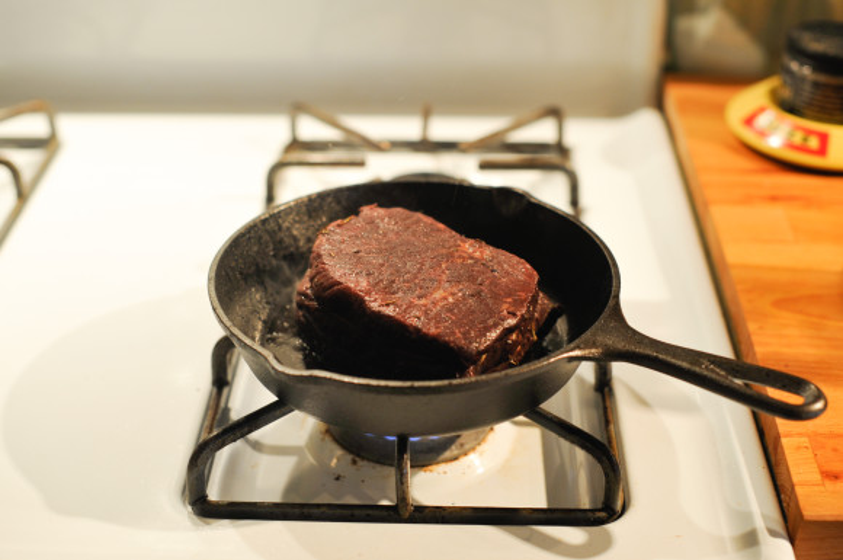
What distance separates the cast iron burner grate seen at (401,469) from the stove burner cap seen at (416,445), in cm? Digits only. 7.1
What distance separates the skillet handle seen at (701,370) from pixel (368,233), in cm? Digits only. 23.6
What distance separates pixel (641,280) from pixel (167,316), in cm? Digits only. 34.0
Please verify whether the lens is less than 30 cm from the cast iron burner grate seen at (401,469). Nope
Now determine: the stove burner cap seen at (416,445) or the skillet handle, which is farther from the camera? stove burner cap
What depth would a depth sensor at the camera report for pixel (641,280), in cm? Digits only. 91.3
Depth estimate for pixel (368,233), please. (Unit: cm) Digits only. 78.9
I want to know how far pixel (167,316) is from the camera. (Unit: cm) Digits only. 88.7
